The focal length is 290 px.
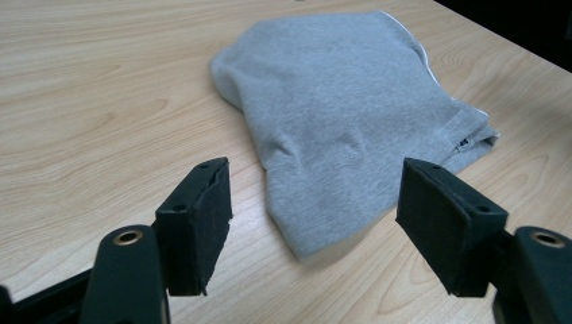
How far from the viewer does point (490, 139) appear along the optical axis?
272 millimetres

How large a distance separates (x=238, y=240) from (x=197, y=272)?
0.11 meters

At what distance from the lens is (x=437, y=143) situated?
0.25m

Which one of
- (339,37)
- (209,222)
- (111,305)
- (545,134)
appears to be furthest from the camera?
(545,134)

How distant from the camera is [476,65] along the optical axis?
38.5cm

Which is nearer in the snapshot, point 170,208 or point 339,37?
point 170,208

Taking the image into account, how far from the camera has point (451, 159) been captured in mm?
254

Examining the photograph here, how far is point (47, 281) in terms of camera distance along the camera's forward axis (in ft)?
0.49

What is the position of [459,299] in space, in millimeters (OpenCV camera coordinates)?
(107, 85, 180)

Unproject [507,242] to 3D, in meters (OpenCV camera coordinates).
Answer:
(0.051, 0.018, 0.066)

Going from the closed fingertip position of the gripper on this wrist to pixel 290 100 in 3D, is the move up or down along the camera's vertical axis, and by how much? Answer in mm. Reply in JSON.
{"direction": "up", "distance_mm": 53}

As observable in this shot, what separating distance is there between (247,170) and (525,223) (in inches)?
8.63

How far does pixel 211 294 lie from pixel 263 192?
74mm

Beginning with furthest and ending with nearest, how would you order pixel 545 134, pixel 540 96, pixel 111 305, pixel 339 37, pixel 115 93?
1. pixel 540 96
2. pixel 545 134
3. pixel 339 37
4. pixel 115 93
5. pixel 111 305

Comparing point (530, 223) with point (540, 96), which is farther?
point (540, 96)

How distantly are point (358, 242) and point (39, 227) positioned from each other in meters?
0.19

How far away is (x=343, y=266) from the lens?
0.18 m

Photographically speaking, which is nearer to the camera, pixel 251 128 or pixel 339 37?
pixel 251 128

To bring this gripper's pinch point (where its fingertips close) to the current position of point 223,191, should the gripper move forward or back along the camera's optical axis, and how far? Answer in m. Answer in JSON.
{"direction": "back", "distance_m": 0.024}

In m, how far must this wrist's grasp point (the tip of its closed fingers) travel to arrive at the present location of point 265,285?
0.09

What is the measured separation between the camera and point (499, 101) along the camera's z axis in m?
0.34

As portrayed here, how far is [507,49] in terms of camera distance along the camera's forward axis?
1.428 feet

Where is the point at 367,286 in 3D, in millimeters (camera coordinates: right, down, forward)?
(49, 75, 176)

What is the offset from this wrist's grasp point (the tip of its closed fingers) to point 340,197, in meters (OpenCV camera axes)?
(0.026, 0.016, 0.078)

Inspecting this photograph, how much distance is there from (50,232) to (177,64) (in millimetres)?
182

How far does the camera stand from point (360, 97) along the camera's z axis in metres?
0.23

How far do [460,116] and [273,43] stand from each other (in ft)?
0.60
